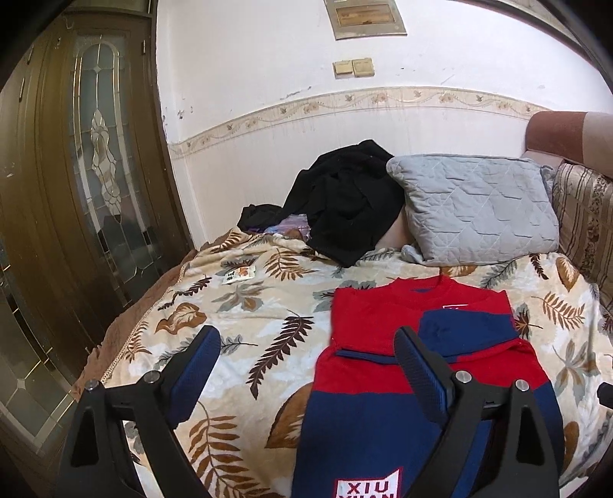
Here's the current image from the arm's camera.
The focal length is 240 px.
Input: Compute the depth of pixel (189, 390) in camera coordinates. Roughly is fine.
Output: 7 cm
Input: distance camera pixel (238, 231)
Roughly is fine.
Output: 88 cm
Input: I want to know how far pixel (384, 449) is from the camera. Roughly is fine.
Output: 21 cm
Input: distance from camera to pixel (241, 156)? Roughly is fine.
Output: 107 cm
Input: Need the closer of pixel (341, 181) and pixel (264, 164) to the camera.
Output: pixel (341, 181)
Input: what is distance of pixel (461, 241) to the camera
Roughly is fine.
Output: 51 cm
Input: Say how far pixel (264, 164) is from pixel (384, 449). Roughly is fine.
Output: 115 cm
